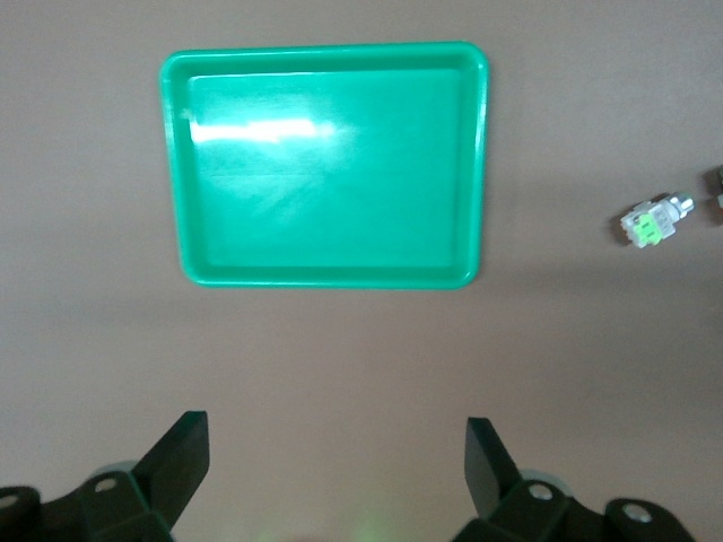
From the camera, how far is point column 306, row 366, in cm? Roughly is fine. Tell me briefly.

Around 55 centimeters.

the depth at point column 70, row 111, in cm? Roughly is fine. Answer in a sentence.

It's 49 centimeters away.

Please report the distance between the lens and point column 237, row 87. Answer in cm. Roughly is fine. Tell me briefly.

Somewhere near 47 centimeters.

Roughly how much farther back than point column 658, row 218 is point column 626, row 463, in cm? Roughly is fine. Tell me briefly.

Estimated 11 centimeters.

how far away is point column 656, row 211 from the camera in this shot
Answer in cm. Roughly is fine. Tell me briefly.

Depth: 45 centimeters.

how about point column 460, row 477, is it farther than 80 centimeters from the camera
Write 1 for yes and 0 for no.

0

